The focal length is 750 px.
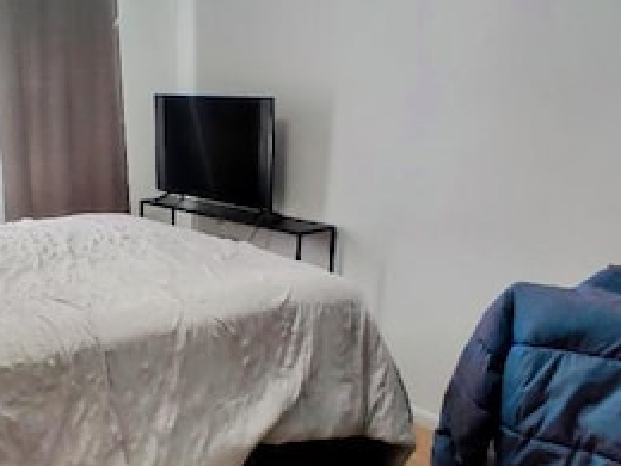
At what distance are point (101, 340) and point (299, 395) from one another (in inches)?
25.6

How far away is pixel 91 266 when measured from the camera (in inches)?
96.9

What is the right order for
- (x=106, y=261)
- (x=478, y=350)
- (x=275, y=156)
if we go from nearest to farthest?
(x=478, y=350), (x=106, y=261), (x=275, y=156)

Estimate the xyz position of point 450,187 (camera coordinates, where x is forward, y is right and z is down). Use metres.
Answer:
(3.23, 0.53, -0.17)

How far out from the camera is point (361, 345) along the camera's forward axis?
2419 mm

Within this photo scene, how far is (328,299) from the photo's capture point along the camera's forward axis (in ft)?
7.79

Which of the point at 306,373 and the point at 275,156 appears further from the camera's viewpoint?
the point at 275,156

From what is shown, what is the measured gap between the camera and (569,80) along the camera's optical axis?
2.87 meters

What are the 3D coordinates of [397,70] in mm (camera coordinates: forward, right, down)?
(3340, 329, -668)

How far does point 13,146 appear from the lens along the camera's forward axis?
3594 mm

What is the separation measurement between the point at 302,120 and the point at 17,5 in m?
1.50

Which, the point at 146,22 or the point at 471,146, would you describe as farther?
the point at 146,22

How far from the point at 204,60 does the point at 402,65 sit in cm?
136

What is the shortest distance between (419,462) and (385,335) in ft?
2.10

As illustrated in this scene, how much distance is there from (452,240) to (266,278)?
3.71 feet

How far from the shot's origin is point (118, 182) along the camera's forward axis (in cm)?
404

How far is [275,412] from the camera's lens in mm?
2172

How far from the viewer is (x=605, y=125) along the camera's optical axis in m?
2.81

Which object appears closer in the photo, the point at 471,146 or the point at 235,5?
the point at 471,146

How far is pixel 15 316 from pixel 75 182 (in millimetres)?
2063

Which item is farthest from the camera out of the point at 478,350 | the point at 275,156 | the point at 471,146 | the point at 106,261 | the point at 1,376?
the point at 275,156

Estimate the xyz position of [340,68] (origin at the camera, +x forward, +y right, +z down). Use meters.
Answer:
(3.54, 0.10, -0.73)

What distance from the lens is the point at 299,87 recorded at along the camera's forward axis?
12.2 ft
